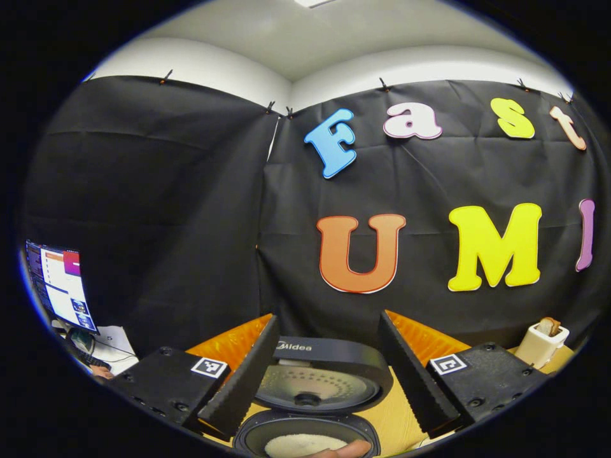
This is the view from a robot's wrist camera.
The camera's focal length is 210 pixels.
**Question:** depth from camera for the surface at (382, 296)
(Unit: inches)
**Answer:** Its depth is about 22.2in.

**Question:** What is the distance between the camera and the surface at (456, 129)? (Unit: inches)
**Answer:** I'd say 18.4in.

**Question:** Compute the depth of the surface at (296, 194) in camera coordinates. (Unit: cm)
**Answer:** It's 81.1cm away.

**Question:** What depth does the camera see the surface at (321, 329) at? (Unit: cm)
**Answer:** Estimated at 64.9cm.

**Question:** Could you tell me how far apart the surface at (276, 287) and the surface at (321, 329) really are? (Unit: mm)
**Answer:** Roughly 257mm.

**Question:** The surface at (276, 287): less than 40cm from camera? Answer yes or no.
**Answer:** no

